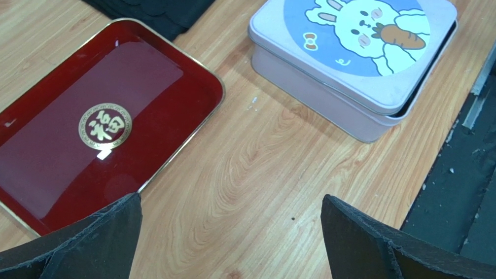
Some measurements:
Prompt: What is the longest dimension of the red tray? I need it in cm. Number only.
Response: 24.0

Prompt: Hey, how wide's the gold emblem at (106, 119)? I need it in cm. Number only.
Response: 5.6

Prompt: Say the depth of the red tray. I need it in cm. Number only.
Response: 33.2

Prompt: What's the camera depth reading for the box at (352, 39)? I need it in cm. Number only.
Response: 33.9

